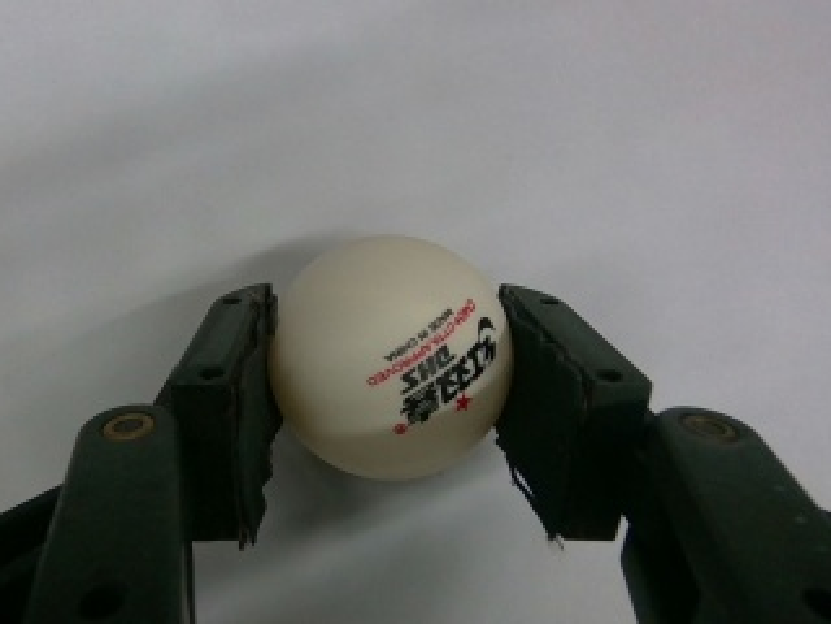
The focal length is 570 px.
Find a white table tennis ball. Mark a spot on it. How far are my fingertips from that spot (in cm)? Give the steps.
Where the fingertips would meet: pixel (380, 349), depth ≈ 11.4 cm
White table tennis ball: pixel (390, 344), depth ≈ 6.8 cm
Ahead = object depth - fingertip depth = 6.8 - 11.4 = -4.6 cm
Right of the fingertips ≈ -0.3 cm
Down from the fingertips ≈ -0.4 cm
Distance = √(ahead² + right² + down²) = √((-4.6)² + (-0.3)² + (-0.4)²) = 4.6 cm
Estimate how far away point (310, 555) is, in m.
0.11
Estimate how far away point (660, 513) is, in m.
0.06
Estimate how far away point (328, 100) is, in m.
0.12
